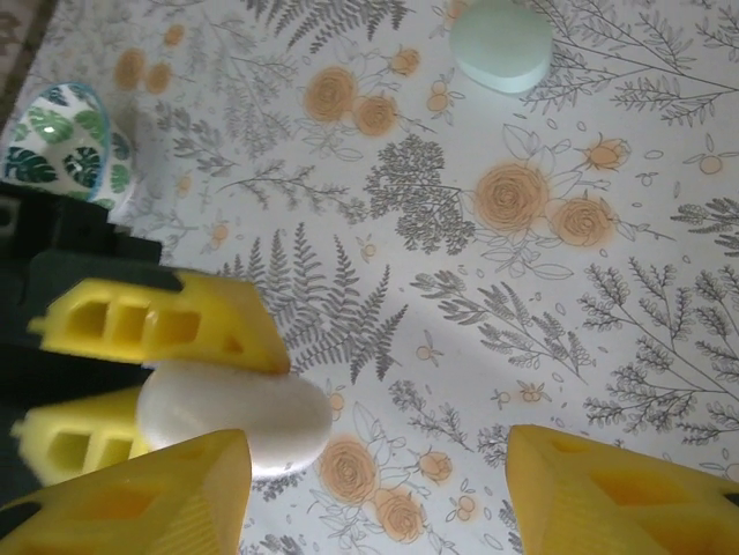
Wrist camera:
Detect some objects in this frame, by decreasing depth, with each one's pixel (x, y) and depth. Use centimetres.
leaf patterned bowl: [66, 142]; 38.7 cm
light green soap bar: [502, 45]; 24.5 cm

